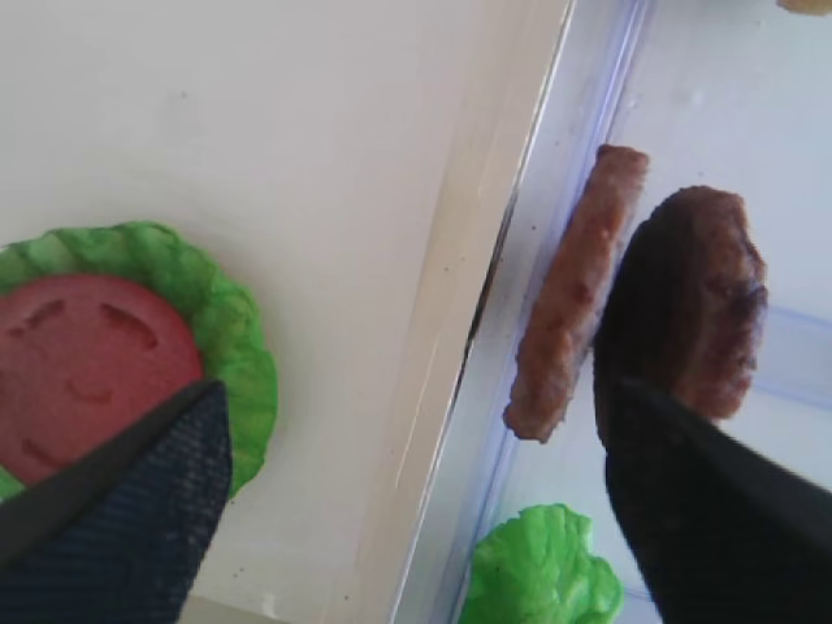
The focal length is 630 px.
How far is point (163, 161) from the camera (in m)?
0.24
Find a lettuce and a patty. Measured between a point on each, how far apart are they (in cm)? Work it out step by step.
Lettuce: at (143, 252), depth ≈ 22.8 cm
Patty: at (570, 302), depth ≈ 15.5 cm
Offset in the image plane ≈ 13.6 cm
Depth offset = 22.8 - 15.5 = 7.3 cm
Distance = √(offset in the image plane² + depth offset²) = √(13.6² + 7.3²) = 15.4 cm
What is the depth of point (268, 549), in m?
0.26
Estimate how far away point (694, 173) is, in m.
0.24
